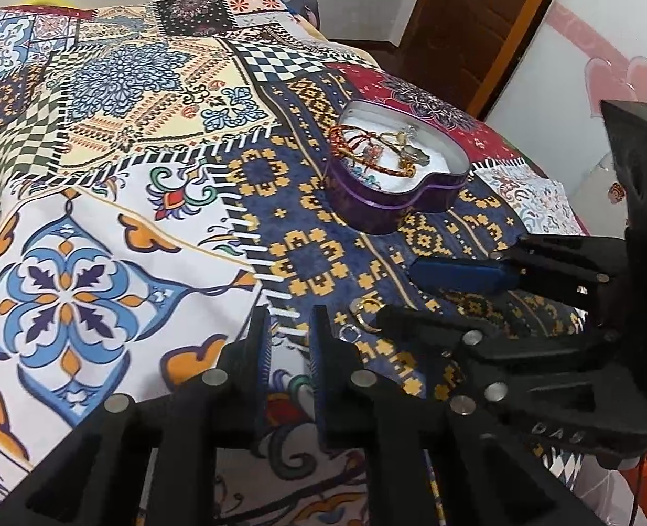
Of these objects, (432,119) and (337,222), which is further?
(432,119)

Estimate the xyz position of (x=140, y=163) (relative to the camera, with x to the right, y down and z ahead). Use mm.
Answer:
(-119, -64, 179)

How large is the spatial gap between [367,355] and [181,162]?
0.549 feet

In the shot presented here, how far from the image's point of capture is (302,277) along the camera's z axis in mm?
168

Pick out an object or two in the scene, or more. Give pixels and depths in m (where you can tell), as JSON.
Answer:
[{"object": "quilt", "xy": [93, 232], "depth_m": 0.140}, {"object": "tin", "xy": [397, 180], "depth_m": 0.183}, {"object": "rings", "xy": [363, 317]}]

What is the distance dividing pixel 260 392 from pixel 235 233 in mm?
112

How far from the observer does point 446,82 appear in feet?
5.499

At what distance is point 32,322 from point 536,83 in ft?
4.344

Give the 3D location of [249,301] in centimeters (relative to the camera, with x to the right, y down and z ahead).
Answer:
(-3.5, 1.9, 15.3)

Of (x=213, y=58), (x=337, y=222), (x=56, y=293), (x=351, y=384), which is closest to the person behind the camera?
(x=351, y=384)

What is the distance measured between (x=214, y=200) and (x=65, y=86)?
21.8 centimetres

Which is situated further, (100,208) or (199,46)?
(199,46)

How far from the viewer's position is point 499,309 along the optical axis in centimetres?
17.9

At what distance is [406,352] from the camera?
155 millimetres

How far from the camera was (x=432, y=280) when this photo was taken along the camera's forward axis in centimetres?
16.7

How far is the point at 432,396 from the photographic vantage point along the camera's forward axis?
0.468 ft

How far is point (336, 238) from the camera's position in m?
0.186

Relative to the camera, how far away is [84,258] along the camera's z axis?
121 mm
